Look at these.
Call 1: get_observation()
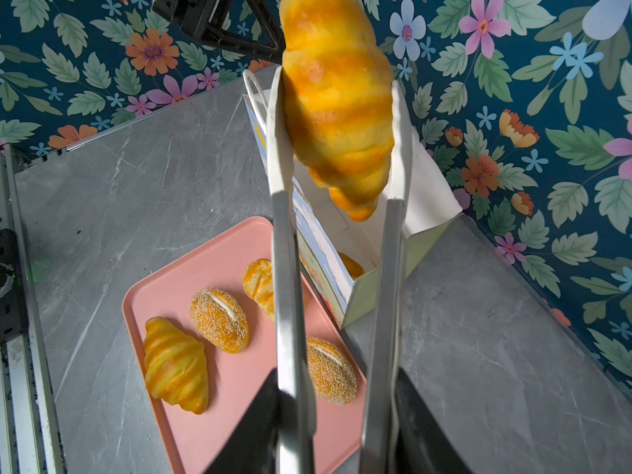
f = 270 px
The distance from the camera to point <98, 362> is 444mm.
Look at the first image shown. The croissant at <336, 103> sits 110mm from the camera.
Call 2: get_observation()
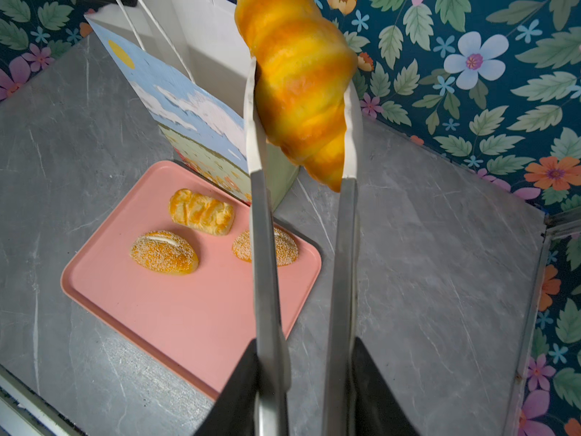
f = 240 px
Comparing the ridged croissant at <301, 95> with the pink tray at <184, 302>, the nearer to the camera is the ridged croissant.
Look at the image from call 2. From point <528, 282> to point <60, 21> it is 1188mm.
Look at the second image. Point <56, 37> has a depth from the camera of 636mm.
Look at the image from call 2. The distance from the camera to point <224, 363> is 406mm.
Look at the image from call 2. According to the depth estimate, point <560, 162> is 418mm from the camera.
